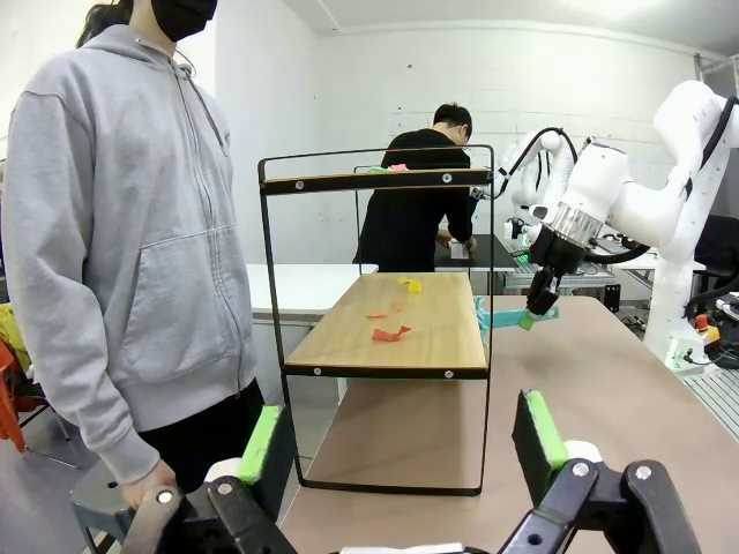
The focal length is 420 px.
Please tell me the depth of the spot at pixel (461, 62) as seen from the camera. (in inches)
The camera is separated from the spot at pixel (461, 62) by 128.6 in.

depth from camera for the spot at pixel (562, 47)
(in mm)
The spot at pixel (562, 47) has a depth from the camera of 3052 mm.

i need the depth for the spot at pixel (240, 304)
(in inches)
The distance between the lens and the spot at pixel (240, 304) is 25.8 in.

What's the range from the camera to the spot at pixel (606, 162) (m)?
In camera coordinates, the spot at pixel (606, 162) has a depth of 0.591 m.

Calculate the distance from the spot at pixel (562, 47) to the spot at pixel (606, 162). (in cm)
Going straight from the spot at pixel (562, 47) to the spot at pixel (606, 162) covers 338.8 cm.

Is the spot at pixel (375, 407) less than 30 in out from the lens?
Yep

